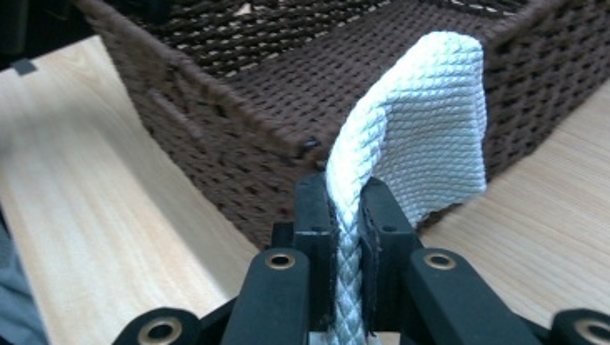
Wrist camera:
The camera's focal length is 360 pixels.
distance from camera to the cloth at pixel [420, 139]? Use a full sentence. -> The cloth at pixel [420, 139] lies at roughly 11.7 cm from the camera.
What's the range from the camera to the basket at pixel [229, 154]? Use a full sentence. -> The range from the camera to the basket at pixel [229, 154] is 17.9 cm.
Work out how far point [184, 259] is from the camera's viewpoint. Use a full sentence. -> The estimated depth of point [184, 259] from the camera is 23.4 cm.
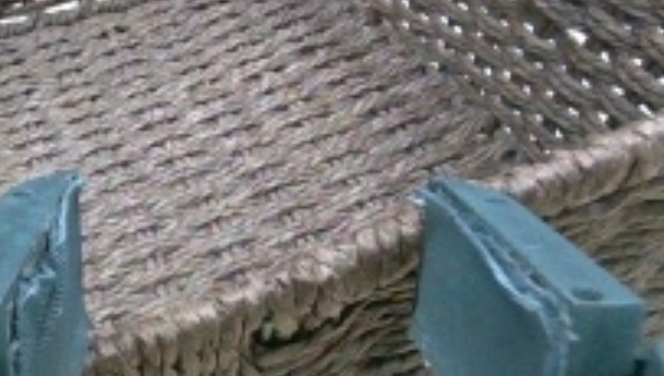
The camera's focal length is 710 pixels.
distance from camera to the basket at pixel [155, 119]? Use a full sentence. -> The basket at pixel [155, 119] lies at roughly 28.3 cm from the camera.
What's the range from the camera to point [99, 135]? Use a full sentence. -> The range from the camera to point [99, 135] is 27.5 cm.
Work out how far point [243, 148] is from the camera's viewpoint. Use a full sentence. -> The estimated depth of point [243, 148] from the camera is 27.6 cm.
